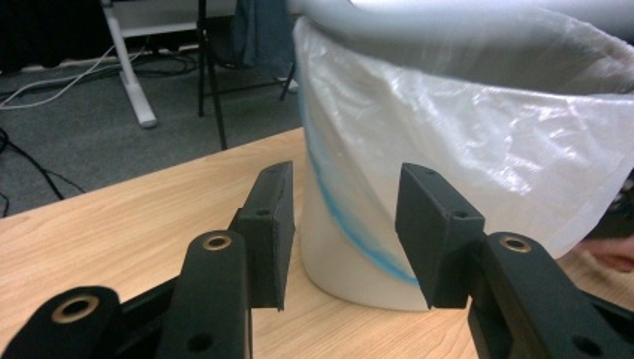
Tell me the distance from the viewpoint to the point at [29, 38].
Its depth is about 154.3 cm.
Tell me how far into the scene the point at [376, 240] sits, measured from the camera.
Somewhere near 22.2 cm.
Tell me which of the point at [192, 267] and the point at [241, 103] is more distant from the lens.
The farther one is the point at [241, 103].
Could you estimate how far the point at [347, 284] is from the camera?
About 29.7 cm.
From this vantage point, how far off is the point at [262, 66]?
The point at [262, 66] sits about 98.6 cm away.
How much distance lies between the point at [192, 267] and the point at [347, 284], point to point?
Looks like 25.3 cm.
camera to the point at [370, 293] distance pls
Around 29.8 cm.
